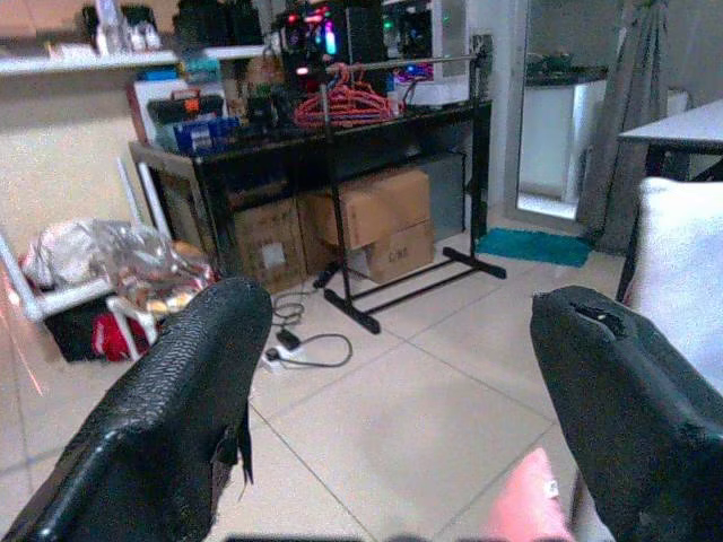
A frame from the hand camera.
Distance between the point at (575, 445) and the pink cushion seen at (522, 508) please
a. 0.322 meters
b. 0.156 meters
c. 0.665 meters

c

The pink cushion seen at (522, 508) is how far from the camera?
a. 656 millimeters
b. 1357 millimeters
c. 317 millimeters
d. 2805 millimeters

a

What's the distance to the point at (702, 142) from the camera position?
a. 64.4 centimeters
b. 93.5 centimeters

b

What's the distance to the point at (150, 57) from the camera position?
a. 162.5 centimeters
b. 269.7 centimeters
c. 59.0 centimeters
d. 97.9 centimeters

a

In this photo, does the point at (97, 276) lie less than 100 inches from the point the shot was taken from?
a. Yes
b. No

a

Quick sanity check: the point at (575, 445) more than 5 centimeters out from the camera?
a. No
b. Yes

b

